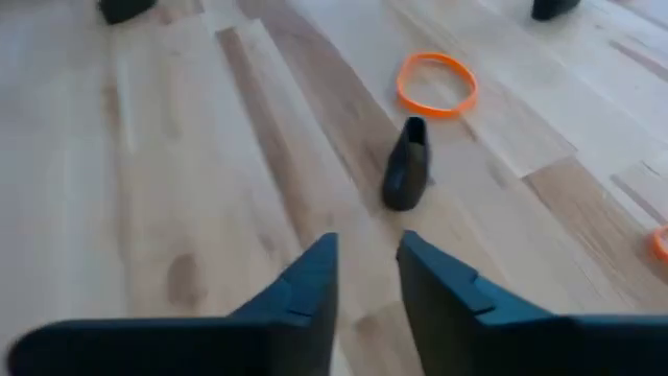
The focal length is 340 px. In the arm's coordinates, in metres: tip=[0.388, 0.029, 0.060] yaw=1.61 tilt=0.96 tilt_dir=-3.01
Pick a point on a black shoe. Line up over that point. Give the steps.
Black shoe: pixel (407, 172)
Going straight down, the gripper lands at: (379, 303)
Error right in the picture ≈ 0.021 m
Error up in the picture ≈ 0.065 m
Picture right, in the arm's axes = (cos(yaw), sin(yaw)) = (cos(1.61), sin(1.61)) = (-0.039, 0.999)
Picture up, in the arm's axes = (-sin(yaw), cos(yaw)) = (-0.999, -0.039)
Move = error right × picture right + error up × picture up = 0.021 × (-0.039, 0.999) + 0.065 × (-0.999, -0.039) = (-0.066, 0.018) m
New position = tip + move = (0.388, 0.029) + (-0.066, 0.018) = (0.322, 0.047) m
Distance to move = √((-0.066)² + 0.018²) = 0.068 m
Lined up before the move (within 0.02 m)? 0.068 ≥ 0.02, so no
